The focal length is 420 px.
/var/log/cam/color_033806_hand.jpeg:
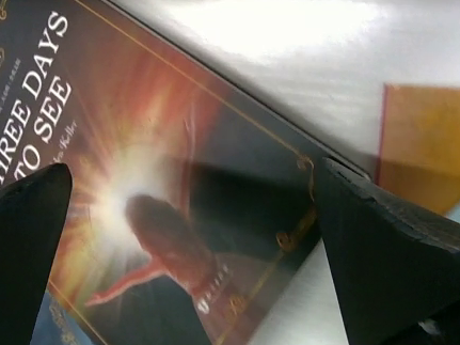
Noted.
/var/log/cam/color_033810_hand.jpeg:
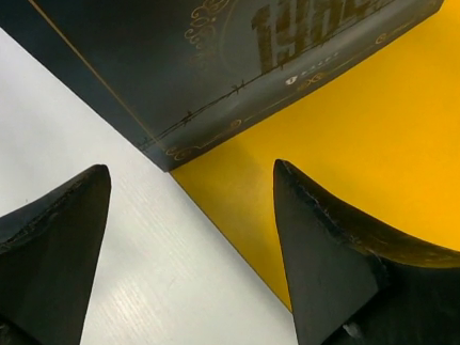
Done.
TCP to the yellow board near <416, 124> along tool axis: 3.3 centimetres
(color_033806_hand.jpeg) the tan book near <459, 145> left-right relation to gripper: Right
